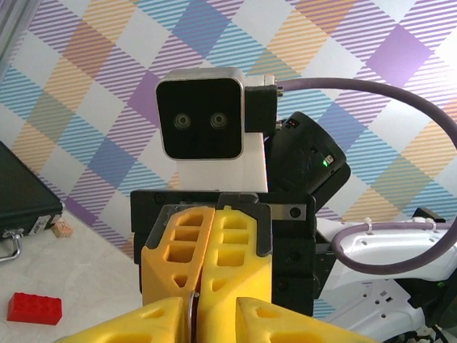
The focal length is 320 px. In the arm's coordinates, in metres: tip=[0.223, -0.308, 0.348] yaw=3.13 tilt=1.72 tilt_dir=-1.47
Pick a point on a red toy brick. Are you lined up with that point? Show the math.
Red toy brick: pixel (27, 308)
Going straight down, the gripper lands at: (207, 317)
Offset right in the picture ≈ -0.082 m
Offset up in the picture ≈ 0.279 m
Picture right, in the arm's axes = (cos(yaw), sin(yaw)) = (cos(3.13), sin(3.13)) = (-1.000, 0.012)
Picture up, in the arm's axes = (-sin(yaw), cos(yaw)) = (-0.012, -1.000)
Move = offset right × picture right + offset up × picture up = -0.082 × (-1.000, 0.012) + 0.279 × (-0.012, -1.000) = (0.079, -0.280) m
New position = tip + move = (0.223, -0.308) + (0.079, -0.280) = (0.302, -0.588) m
Length of the move = √(0.079² + (-0.280)²) = 0.291 m
Lined up (within 0.02 m)? 0.291 ≥ 0.02, so no
